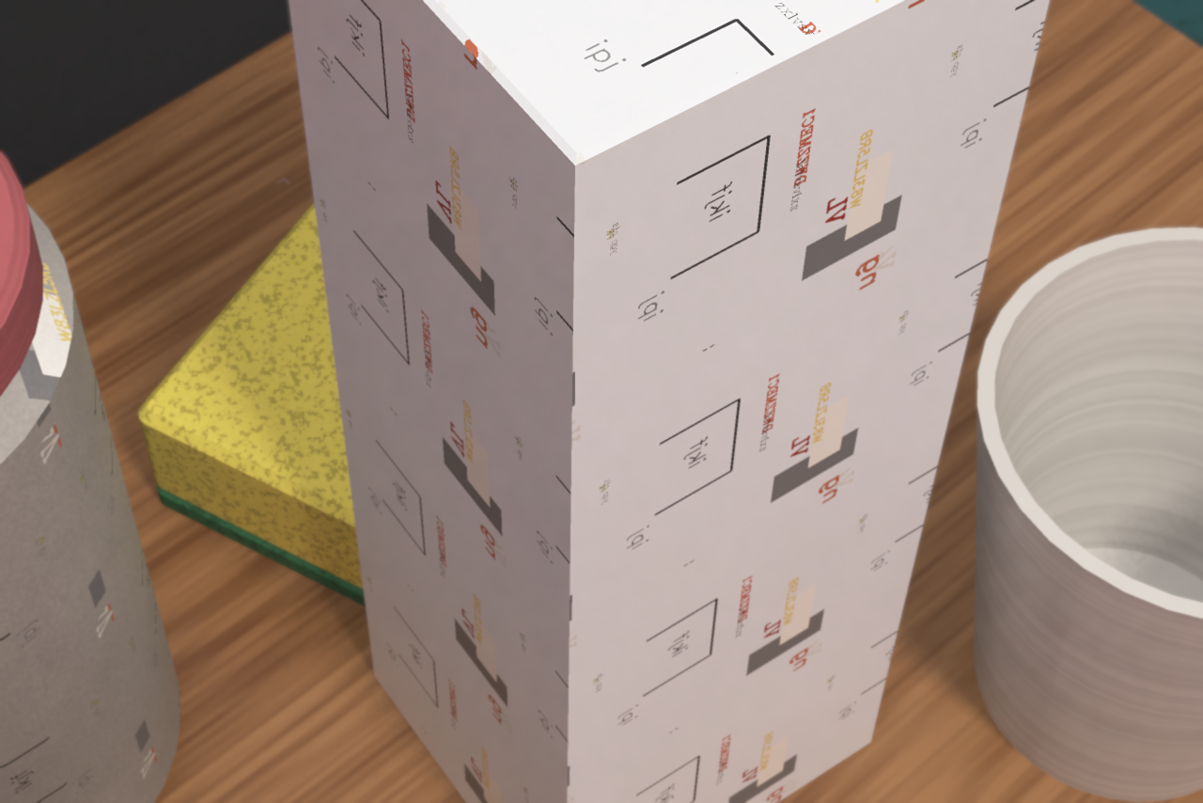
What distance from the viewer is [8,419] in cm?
32.8

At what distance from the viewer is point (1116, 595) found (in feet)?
1.209

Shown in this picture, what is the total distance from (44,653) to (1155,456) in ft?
0.728

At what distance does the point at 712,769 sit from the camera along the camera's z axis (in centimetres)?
40.5

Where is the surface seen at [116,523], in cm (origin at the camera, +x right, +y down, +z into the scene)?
(-8.2, 2.0, 37.6)

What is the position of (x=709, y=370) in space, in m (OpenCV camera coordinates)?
(0.014, -0.004, 0.300)

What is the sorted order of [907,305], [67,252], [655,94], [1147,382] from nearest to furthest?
[655,94] → [907,305] → [1147,382] → [67,252]

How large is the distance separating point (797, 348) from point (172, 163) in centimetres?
26.5

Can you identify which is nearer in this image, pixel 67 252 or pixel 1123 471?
pixel 1123 471

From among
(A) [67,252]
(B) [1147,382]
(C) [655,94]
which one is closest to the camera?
(C) [655,94]

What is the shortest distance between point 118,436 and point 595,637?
186mm

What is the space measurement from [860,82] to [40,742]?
19.2 centimetres

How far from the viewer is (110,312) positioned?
509mm

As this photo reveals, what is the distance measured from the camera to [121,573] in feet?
1.255

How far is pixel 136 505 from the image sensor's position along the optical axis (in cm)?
47.8

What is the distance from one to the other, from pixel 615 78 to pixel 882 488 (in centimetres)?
12.6

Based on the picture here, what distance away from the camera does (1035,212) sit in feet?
1.747

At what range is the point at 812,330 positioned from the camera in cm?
31.0

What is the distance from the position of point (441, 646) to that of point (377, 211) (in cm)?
10.8

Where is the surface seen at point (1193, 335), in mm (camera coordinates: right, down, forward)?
(113, -13, 428)

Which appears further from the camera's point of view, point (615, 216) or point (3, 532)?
point (3, 532)

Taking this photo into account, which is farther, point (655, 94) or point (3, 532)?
point (3, 532)

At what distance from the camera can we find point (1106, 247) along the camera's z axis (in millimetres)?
410
